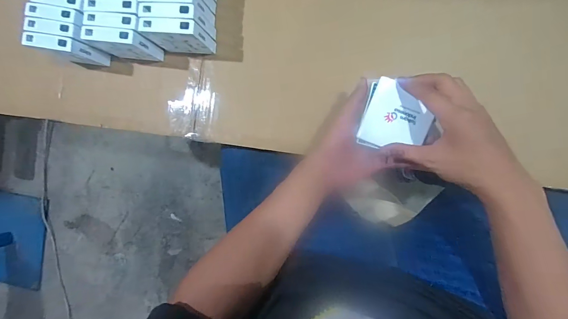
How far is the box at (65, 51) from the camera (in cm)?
49.8
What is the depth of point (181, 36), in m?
0.455
